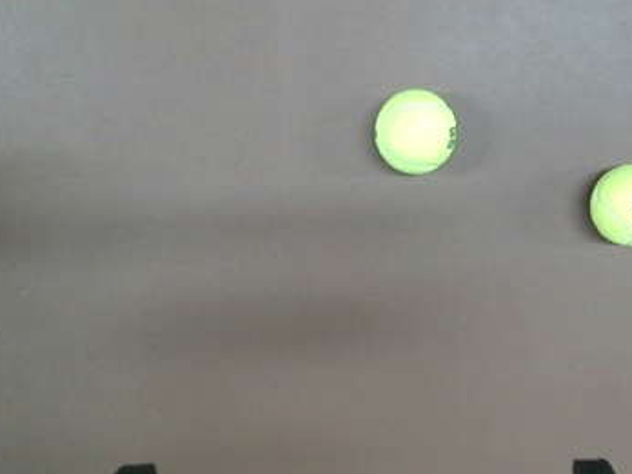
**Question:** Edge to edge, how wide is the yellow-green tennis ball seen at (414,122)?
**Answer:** 2.5 in

